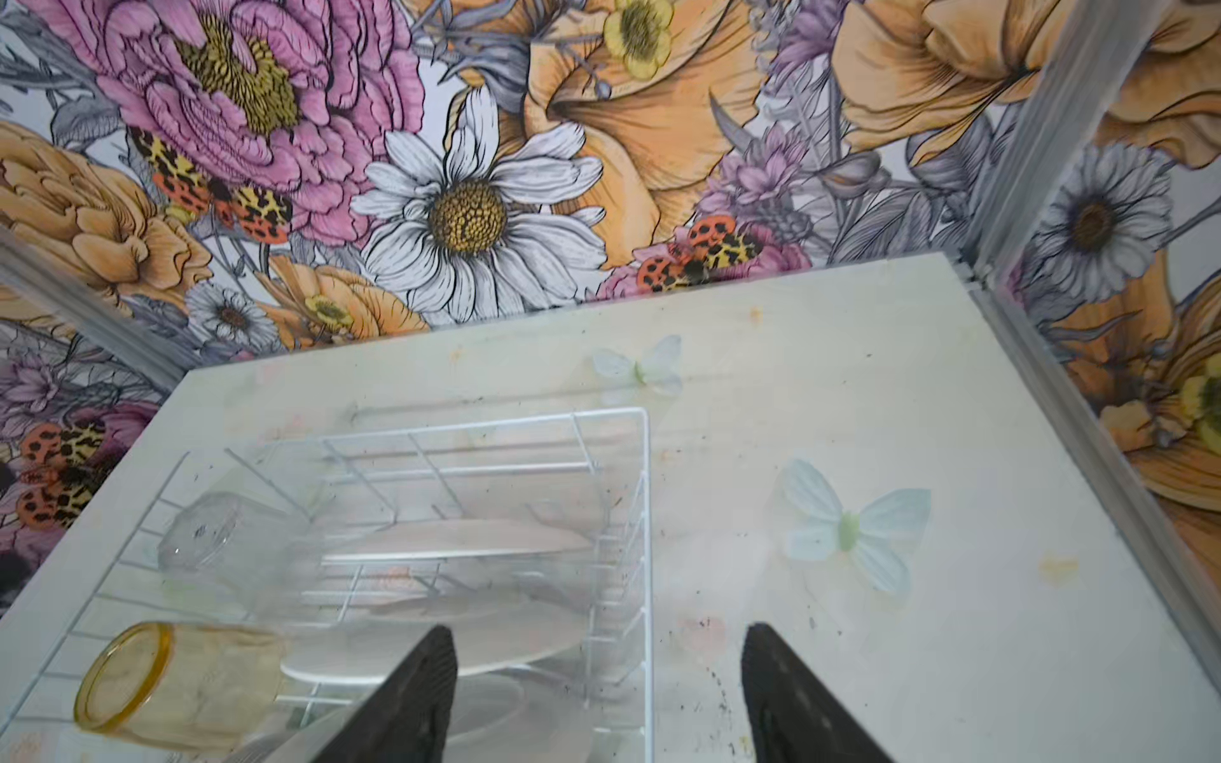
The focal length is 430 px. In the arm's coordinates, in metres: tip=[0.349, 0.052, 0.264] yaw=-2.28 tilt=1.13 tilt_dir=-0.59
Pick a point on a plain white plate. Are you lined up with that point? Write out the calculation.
Plain white plate: pixel (510, 629)
Going straight down, the gripper lands at: (686, 716)
Gap right in the picture ≈ -0.080 m
Gap up in the picture ≈ 0.032 m
Picture right, in the arm's axes = (cos(yaw), sin(yaw)) = (cos(-2.28), sin(-2.28)) = (-0.651, -0.759)
Picture up, in the arm's axes = (-sin(yaw), cos(yaw)) = (0.759, -0.651)
Move = gap right * picture right + gap up * picture up = -0.080 * (-0.651, -0.759) + 0.032 * (0.759, -0.651) = (0.076, 0.040) m
Target = tip + move = (0.349, 0.052) + (0.076, 0.040) = (0.425, 0.092) m
Length of the move = sqrt(0.076^2 + 0.040^2) = 0.086 m
Lined up (within 0.02 m)? 0.086 >= 0.02, so no
